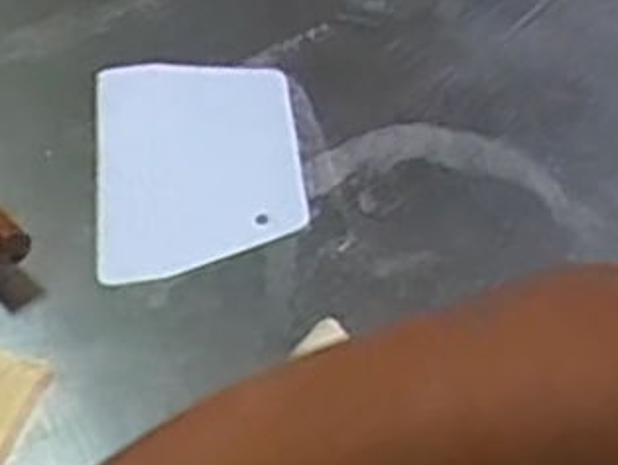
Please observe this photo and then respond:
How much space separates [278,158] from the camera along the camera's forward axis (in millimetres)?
607

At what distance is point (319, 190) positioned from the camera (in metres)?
0.59

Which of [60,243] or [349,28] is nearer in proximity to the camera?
[60,243]

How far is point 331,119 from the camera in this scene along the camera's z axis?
62.1 cm

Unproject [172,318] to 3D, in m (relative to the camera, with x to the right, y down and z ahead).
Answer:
(-0.065, 0.040, 0.560)

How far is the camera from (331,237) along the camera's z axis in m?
0.57

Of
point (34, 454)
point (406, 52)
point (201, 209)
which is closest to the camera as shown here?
point (34, 454)

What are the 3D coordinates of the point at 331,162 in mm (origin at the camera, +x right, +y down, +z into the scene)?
(11, -35, 603)

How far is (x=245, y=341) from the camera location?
55.4cm

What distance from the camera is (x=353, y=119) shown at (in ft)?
2.03

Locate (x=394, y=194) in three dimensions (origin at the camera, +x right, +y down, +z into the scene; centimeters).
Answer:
(4.1, -1.9, 58.0)

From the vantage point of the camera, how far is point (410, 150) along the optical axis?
1.995 ft

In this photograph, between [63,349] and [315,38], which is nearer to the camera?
[63,349]

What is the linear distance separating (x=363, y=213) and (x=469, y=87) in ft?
0.36

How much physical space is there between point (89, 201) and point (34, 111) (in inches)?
3.54

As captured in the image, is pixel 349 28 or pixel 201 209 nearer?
pixel 201 209

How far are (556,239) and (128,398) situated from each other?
0.21 m

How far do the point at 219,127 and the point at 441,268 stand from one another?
0.15 metres

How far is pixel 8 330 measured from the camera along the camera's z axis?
0.56 m

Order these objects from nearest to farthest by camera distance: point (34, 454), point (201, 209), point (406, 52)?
point (34, 454), point (201, 209), point (406, 52)

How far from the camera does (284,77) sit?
0.64 m

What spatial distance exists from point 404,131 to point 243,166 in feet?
0.28

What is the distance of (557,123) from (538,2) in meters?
0.11
